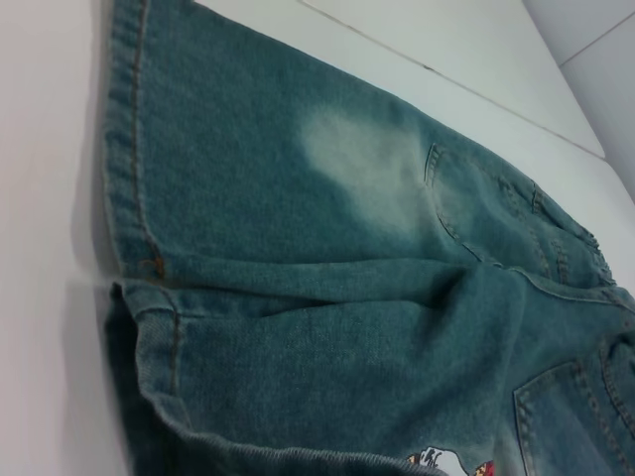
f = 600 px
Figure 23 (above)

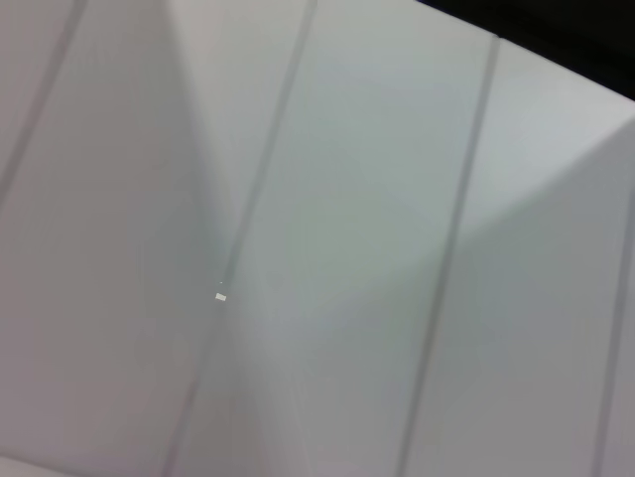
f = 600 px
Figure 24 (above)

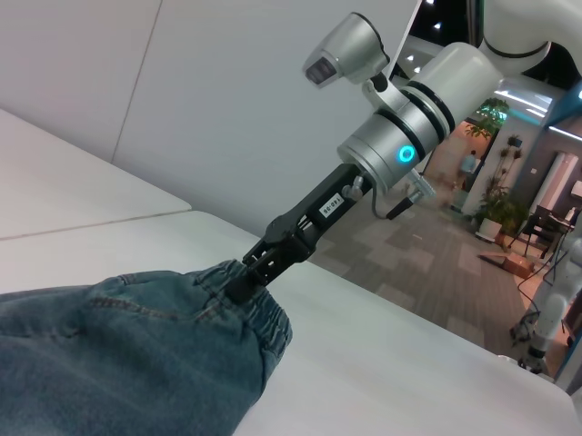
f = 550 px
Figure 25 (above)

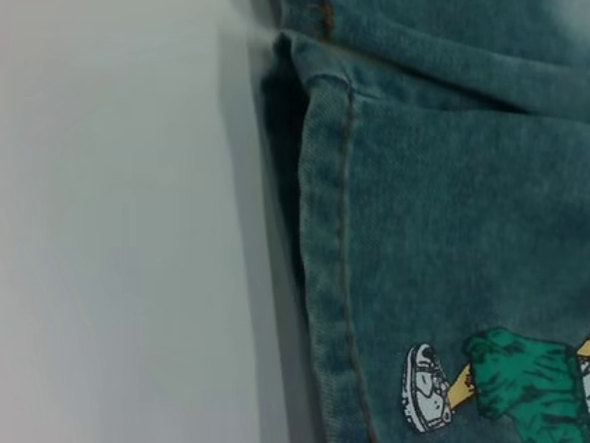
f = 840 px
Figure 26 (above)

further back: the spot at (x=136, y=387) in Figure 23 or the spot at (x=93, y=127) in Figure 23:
The spot at (x=93, y=127) in Figure 23.
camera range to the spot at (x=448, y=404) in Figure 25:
531 millimetres.
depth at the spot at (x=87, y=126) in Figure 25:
918 millimetres.
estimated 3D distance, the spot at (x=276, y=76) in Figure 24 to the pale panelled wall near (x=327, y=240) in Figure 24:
286 millimetres.
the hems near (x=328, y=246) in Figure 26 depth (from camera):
227 millimetres.
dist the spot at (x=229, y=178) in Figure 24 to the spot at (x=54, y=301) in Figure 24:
325 millimetres.
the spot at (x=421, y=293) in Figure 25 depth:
3130 millimetres.
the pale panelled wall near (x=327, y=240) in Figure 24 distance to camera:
1014 millimetres.
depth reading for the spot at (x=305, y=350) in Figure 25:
526 millimetres.
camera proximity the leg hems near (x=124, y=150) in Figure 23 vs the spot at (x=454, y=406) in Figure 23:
The leg hems near (x=124, y=150) in Figure 23.
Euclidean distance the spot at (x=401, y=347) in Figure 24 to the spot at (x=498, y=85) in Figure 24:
502 millimetres.
